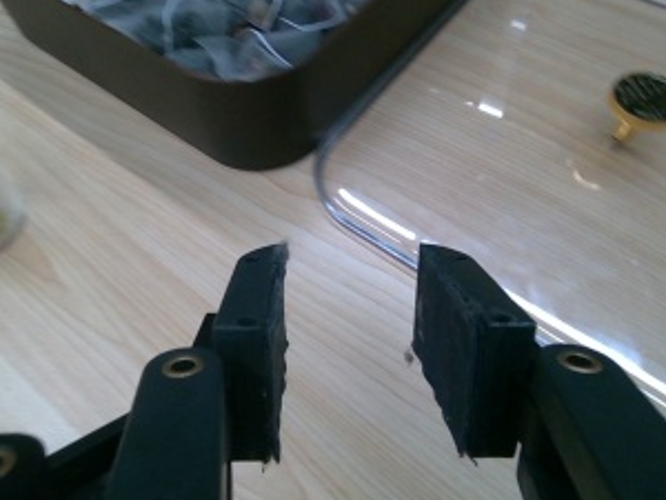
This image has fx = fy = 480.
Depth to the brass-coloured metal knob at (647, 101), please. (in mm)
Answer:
238 millimeters
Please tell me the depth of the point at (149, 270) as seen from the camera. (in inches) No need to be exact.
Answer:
9 inches
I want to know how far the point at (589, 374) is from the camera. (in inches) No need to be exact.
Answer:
3 inches
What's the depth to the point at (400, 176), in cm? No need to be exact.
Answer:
25 centimeters
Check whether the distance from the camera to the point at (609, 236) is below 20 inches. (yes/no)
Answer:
yes
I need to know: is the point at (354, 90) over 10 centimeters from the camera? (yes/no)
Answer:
yes
